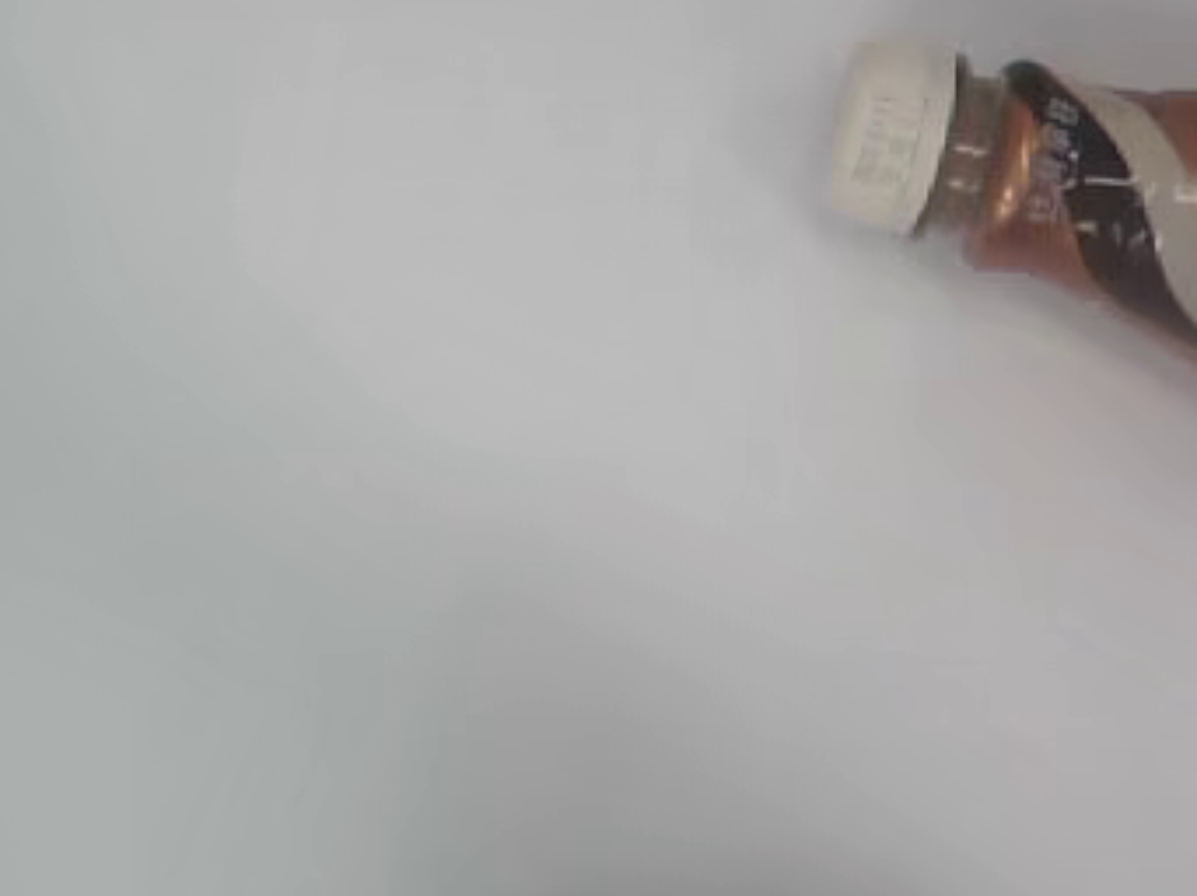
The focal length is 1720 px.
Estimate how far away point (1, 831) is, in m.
0.319
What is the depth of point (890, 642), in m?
0.346
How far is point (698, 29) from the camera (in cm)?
32.8
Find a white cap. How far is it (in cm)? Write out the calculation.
Position in the image: (897, 99)
Edge pixels: (873, 225), (910, 43)
Size in the image = √((910 − 873)² + (225 − 43)²) = 186 px
Actual size ≈ 3.2 cm
Distance from the camera = focal length × actual size ÷ size in the image = 1720 × 3.2 ÷ 186 = 29.6 cm
